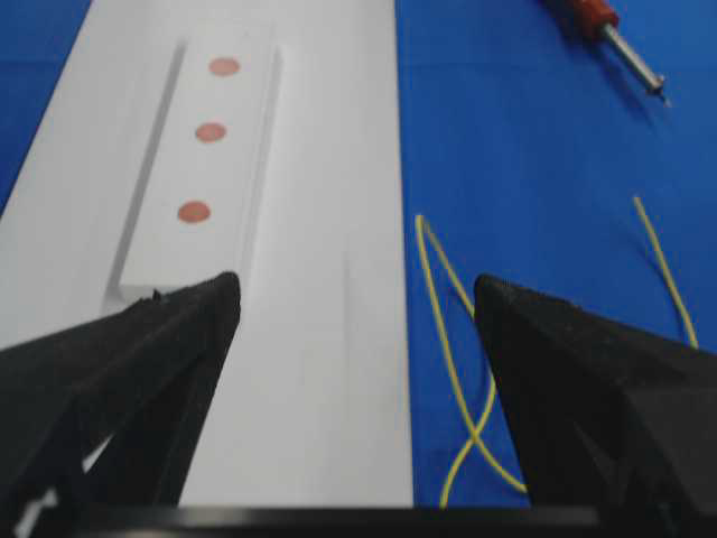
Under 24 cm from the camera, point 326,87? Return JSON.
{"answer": false}

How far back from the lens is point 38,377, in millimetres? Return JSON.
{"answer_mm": 85}

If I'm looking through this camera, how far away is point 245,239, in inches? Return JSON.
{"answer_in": 16}

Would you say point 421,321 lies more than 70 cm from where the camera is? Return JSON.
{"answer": false}

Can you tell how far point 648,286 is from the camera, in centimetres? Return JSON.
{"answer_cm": 39}

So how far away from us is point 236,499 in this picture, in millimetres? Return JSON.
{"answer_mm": 311}

